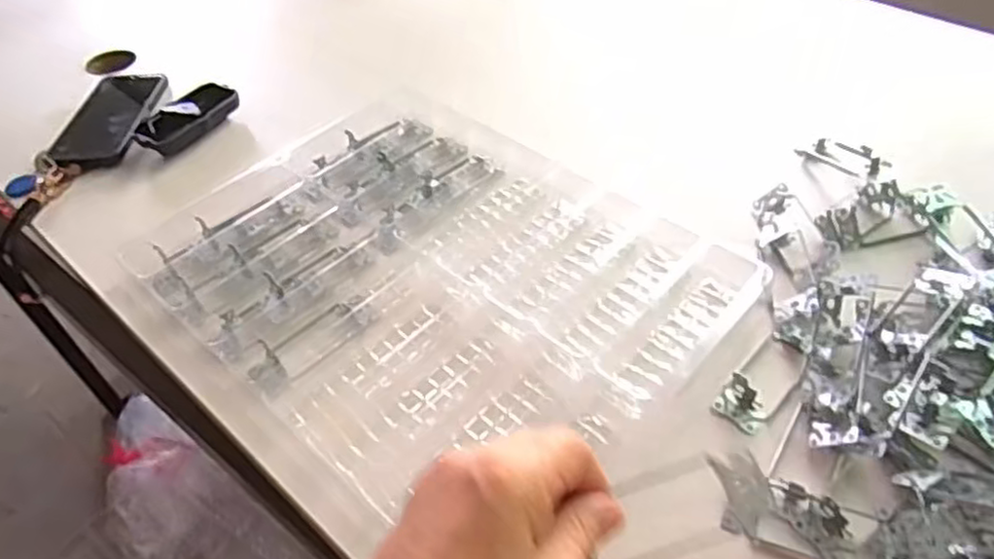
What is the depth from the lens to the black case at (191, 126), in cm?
71.7
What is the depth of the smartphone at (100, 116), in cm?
74.7
